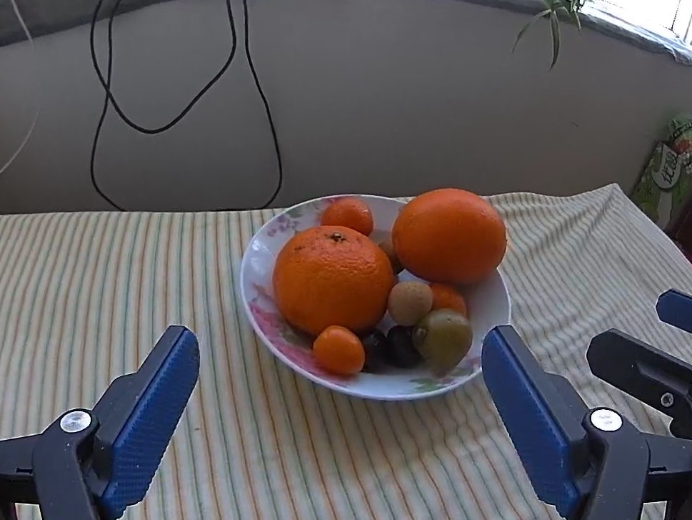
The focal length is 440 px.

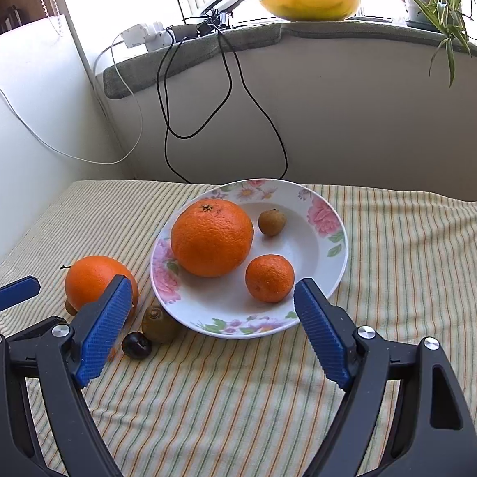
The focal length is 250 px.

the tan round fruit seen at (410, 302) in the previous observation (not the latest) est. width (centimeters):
2.6
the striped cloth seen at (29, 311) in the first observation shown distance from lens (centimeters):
24.4
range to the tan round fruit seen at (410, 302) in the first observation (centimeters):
24.2
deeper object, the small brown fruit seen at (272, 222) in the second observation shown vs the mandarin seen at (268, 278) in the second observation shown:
small brown fruit
